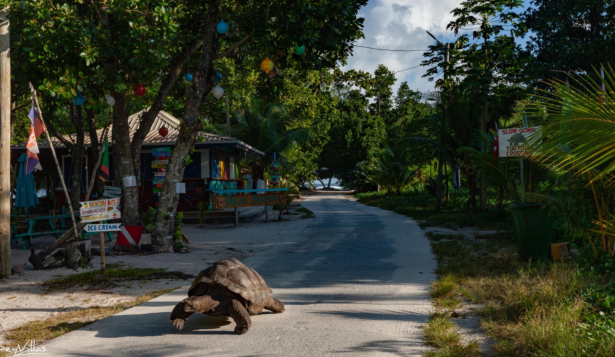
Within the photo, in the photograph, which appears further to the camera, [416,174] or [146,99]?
[416,174]

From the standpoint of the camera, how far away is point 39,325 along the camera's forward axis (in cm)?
521

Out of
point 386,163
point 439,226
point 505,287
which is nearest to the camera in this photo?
point 505,287

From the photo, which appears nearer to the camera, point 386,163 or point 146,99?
point 146,99

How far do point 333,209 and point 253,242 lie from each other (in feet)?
39.7

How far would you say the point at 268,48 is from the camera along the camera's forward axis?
440 inches

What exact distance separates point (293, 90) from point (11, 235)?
20.9 meters

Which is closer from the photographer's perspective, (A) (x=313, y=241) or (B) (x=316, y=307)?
(B) (x=316, y=307)

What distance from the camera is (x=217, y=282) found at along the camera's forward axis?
4816 millimetres

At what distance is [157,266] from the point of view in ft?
29.4

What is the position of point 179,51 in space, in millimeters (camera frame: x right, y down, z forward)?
(-3878, -3841, 13943)

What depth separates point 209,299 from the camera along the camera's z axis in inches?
187

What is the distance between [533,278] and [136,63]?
880 centimetres

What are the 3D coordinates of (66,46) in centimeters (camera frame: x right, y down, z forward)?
(-464, -255, 884)

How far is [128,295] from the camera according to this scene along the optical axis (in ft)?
21.9

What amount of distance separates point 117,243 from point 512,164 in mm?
9469

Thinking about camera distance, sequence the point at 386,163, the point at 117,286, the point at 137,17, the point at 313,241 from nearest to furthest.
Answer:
the point at 117,286
the point at 137,17
the point at 313,241
the point at 386,163

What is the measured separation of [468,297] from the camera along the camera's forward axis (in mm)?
5825

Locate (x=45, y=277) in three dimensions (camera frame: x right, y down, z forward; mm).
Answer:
(-4539, 1712, 7936)

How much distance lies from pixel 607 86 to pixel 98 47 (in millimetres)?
9288

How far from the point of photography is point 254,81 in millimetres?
26774

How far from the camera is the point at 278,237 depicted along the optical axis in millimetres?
13240

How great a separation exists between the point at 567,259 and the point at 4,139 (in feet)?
31.9
